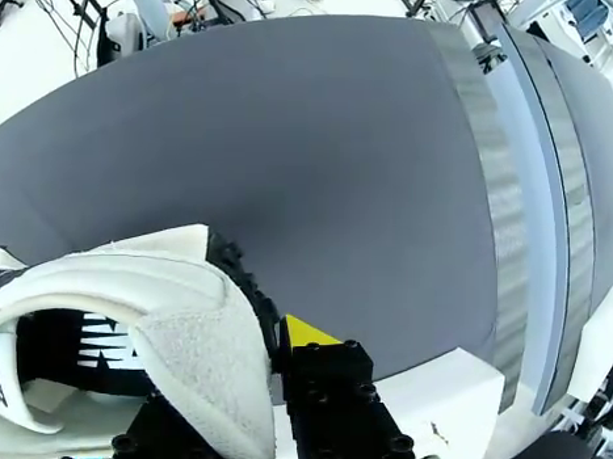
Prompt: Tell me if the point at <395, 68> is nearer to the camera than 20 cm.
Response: no

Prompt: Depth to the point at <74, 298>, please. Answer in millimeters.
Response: Looks like 65 mm.

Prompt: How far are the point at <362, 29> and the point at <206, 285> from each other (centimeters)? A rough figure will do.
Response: I get 55 cm.

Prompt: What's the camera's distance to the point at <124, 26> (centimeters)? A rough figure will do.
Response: Around 75 cm.

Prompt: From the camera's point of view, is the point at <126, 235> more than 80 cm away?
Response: no

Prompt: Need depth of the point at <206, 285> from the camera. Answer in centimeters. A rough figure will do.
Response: 9 cm or so.

